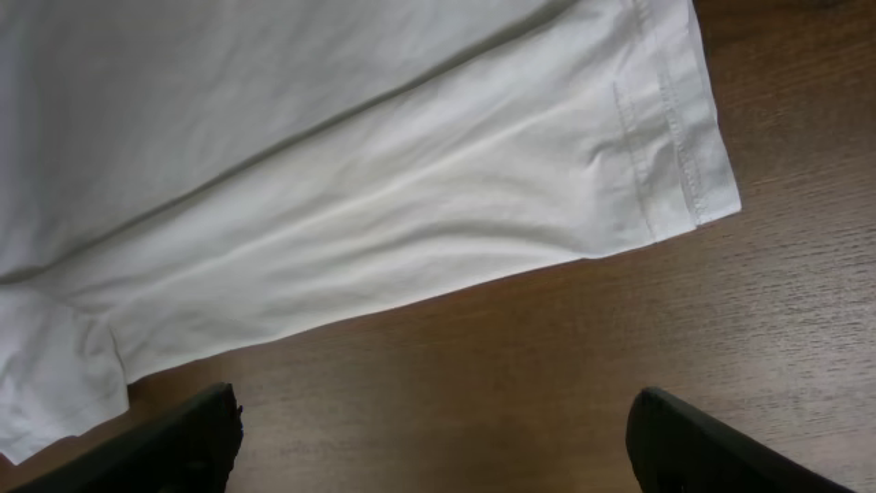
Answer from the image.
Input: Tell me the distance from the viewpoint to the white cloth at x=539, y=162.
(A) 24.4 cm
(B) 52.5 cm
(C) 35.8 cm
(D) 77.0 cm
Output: (A)
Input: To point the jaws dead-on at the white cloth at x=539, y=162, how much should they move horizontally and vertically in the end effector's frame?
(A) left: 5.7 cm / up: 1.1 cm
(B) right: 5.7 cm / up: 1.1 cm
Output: (B)
